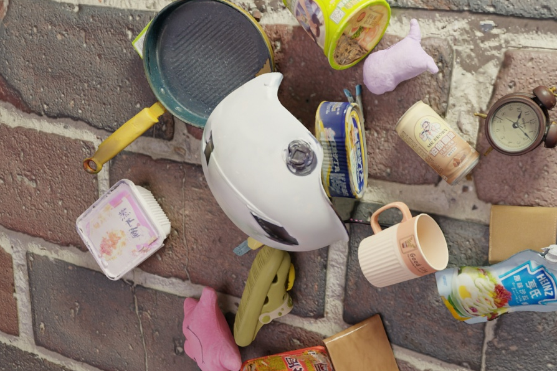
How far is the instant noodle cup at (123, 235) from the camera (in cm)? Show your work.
Opposite edges: (90, 252), (157, 202)
Real size: about 15.3 cm
Size in the image = sqrt((157 - 90)^2 + (252 - 202)^2) = 84 px
Focal length: about 570 px
Distance = focal length * real size / size in the image = 570 * 15.3 / 84 = 103.8 cm
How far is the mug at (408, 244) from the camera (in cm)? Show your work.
Opposite edges: (358, 249), (448, 249)
Real size: about 13.1 cm
Size in the image = 448 - 358 = 90 px
Distance = focal length * real size / size in the image = 570 * 13.1 / 90 = 83.0 cm
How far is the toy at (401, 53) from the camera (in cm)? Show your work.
Opposite edges: (364, 84), (430, 56)
Real size: about 10.0 cm
Size in the image = sqrt((430 - 364)^2 + (84 - 56)^2) = 72 px
Distance = focal length * real size / size in the image = 570 * 10.0 / 72 = 79.2 cm
